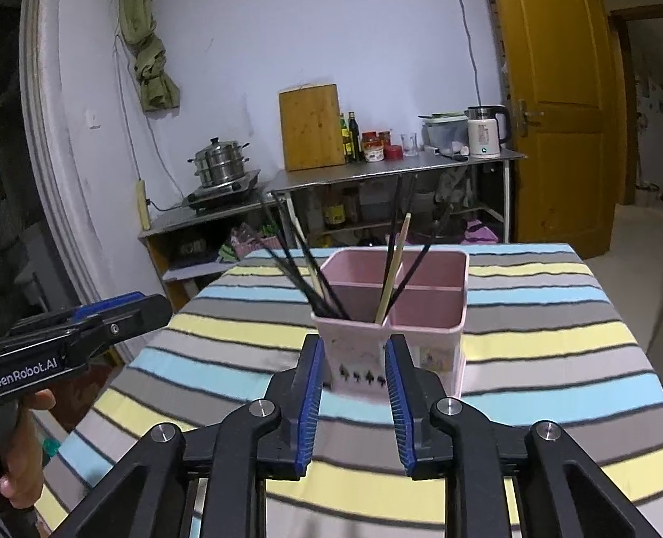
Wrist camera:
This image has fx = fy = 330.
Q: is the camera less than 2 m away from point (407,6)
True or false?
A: true
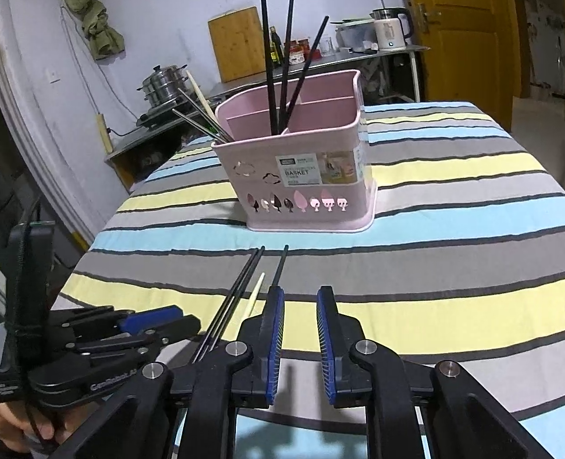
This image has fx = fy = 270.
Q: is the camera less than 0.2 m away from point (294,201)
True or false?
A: false
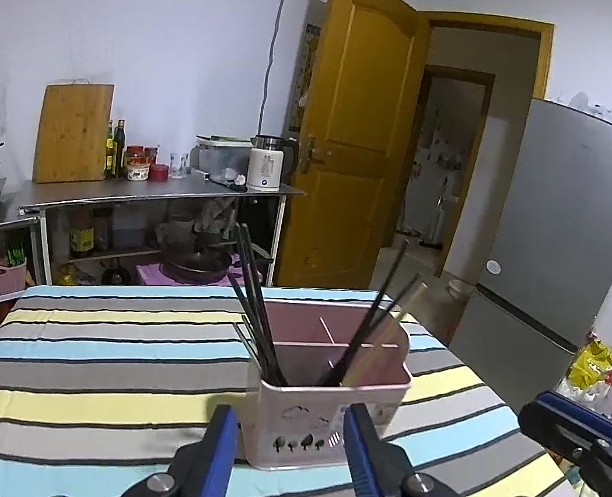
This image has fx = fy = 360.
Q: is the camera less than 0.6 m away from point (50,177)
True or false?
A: false
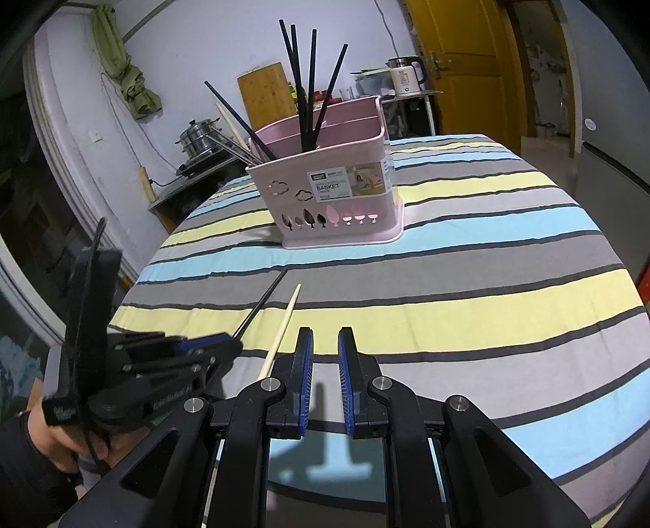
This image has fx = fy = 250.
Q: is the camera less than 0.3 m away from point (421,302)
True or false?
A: true
